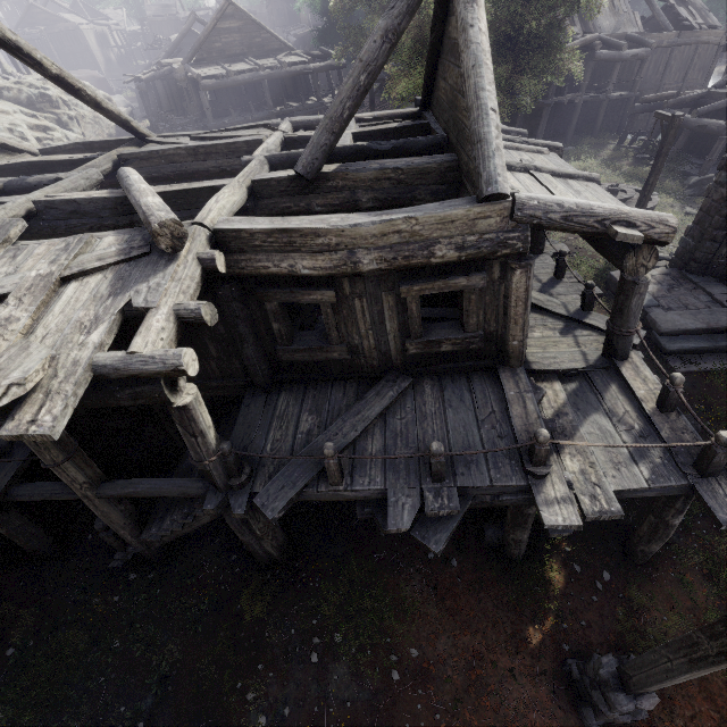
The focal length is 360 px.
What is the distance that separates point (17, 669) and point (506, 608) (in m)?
8.56

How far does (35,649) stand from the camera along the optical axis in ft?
21.5

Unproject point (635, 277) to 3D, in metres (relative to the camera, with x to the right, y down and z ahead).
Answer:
(4.37, -1.38, 5.84)

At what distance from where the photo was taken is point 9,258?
5.41m

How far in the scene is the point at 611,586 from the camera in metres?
6.75

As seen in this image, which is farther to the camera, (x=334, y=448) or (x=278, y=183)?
(x=278, y=183)

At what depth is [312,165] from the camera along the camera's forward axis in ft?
22.6

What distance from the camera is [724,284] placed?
1210cm

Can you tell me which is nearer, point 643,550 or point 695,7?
point 643,550

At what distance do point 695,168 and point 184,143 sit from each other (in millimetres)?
26294

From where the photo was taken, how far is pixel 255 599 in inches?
271

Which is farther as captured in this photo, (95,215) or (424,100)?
(424,100)

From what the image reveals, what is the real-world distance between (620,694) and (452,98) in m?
10.2

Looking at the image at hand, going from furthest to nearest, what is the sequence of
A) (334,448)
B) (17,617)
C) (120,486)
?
1. (17,617)
2. (120,486)
3. (334,448)

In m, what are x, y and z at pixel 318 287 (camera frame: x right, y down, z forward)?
(-0.74, -1.25, 6.00)

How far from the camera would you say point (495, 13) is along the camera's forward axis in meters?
15.2

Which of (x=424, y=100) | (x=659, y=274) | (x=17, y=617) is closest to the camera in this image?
(x=17, y=617)

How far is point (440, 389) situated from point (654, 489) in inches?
135

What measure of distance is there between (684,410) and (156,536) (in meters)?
12.8

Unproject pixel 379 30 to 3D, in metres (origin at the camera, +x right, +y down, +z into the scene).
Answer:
(0.29, -5.84, 6.36)

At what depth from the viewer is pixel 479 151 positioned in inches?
201

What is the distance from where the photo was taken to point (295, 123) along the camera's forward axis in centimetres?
1175

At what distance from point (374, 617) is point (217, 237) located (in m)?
6.67
